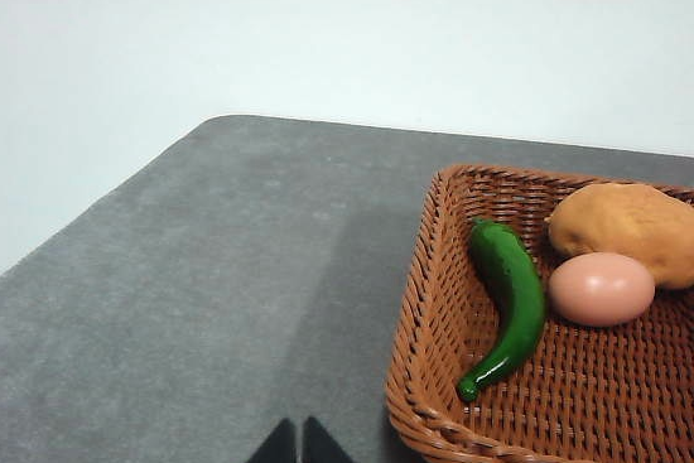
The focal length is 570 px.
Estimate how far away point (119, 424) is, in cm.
27.8
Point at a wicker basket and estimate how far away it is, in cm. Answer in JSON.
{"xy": [442, 429], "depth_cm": 20.3}
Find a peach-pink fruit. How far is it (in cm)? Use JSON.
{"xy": [602, 287], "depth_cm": 32.4}
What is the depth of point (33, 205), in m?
0.83
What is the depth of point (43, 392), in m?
0.29
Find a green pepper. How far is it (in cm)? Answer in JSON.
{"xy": [510, 297], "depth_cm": 33.0}
